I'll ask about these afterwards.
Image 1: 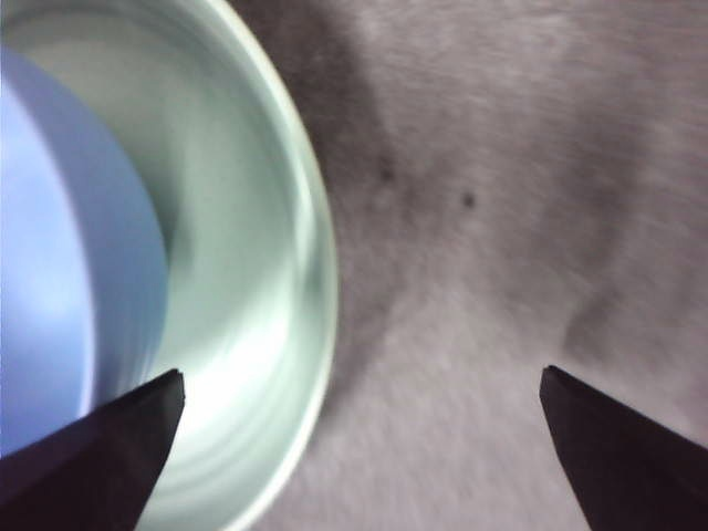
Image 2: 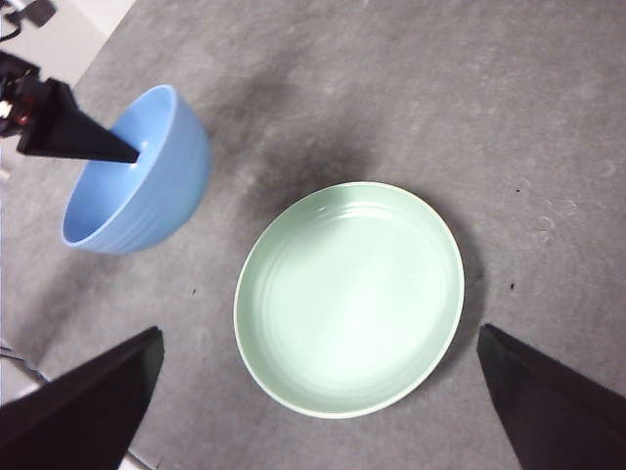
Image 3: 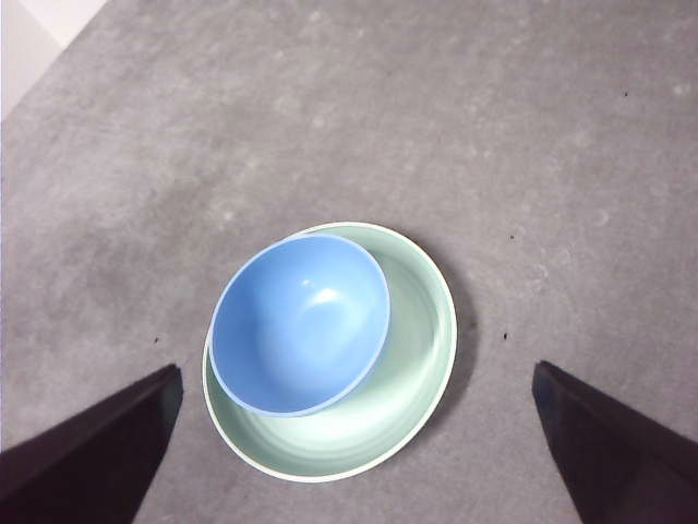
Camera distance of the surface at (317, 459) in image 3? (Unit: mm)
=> Approximately 347 millimeters.
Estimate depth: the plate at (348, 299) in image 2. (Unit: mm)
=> Approximately 373 millimeters.
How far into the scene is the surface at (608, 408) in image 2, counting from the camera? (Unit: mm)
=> Approximately 78 millimeters.
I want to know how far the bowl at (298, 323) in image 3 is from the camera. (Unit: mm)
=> Approximately 403 millimeters.
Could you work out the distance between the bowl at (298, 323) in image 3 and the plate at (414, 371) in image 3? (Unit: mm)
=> Approximately 105 millimeters.
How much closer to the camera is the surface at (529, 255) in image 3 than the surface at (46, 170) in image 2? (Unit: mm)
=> 307 millimeters.
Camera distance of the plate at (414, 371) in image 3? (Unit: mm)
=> Approximately 358 millimeters.
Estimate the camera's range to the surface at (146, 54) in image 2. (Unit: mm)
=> Approximately 716 millimeters.
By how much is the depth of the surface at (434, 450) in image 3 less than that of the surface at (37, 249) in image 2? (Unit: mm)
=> 269 millimeters.
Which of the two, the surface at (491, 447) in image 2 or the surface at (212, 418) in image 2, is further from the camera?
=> The surface at (212, 418) in image 2.
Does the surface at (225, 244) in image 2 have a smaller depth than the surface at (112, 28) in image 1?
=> No.
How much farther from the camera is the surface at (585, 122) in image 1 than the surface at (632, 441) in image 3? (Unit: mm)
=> 42 millimeters.
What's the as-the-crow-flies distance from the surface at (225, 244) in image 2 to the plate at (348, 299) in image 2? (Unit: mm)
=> Approximately 160 millimeters.
